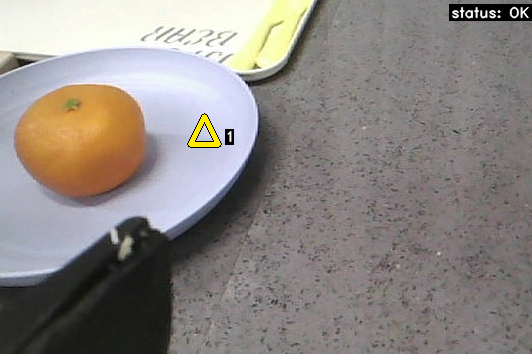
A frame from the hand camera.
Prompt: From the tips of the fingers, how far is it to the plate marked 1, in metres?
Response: roughly 0.329 meters

